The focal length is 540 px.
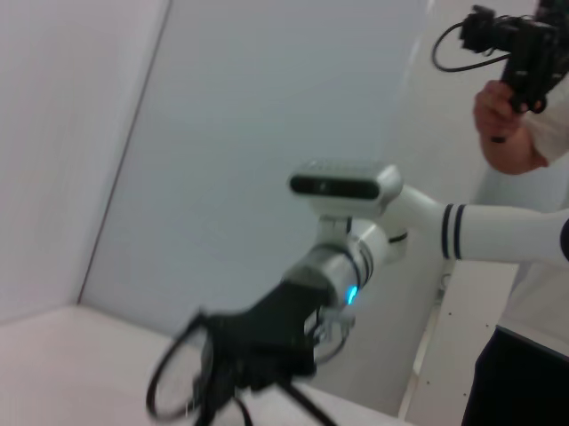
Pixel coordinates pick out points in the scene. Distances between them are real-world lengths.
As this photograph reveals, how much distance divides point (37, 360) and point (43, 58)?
0.354 metres

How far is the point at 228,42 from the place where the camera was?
2.829ft

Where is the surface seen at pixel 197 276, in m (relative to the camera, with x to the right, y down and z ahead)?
(-0.131, 0.099, 0.878)

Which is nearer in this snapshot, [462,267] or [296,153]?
[296,153]

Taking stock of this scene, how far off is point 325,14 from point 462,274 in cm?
119.2

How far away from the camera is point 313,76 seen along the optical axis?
2.783 ft

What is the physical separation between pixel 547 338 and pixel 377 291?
2.532 feet

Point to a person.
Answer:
(513, 153)

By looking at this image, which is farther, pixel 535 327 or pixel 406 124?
pixel 406 124

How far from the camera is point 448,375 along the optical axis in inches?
69.73

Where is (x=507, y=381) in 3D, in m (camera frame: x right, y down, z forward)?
(0.432, 0.314, 1.035)

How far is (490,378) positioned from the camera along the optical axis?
1.069 meters

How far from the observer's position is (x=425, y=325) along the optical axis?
186.9cm

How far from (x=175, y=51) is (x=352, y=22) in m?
0.283

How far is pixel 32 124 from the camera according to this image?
63.5 cm

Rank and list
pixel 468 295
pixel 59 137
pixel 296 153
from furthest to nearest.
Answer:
pixel 468 295 → pixel 296 153 → pixel 59 137

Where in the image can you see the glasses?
(169, 386)

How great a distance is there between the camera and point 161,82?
0.876 m

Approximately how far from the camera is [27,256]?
2.336 ft
